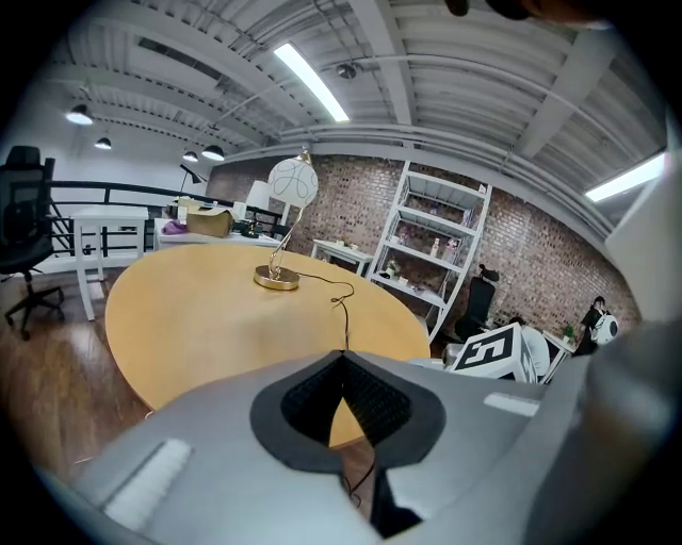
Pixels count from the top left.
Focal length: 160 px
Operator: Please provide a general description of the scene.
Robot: The photo shows an indoor workspace with a brick wall, a dark wooden floor and a white ceiling with exposed beams and pipes. A rounded wooden-coloured table holding a lamp stands in front of a gripper, and shelves, chairs and smaller white tables are visible in the background.
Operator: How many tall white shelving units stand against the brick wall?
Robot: There is one tall white shelving unit against the brick wall.
Operator: Work out how far the lamp at pixel (292, 180) is from the spot at (360, 167). Answer in m.
Robot: about 2.70 m
Operator: I'm wondering how far the spot at (248, 369) is from the spot at (379, 235). Answer in m.
Robot: about 2.47 m
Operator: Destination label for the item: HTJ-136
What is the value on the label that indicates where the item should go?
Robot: HTJ-136
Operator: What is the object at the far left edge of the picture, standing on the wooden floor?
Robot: A black office chair.
Operator: From the camera, how far is the lamp at pixel (292, 180) in m?
Robot: about 0.33 m
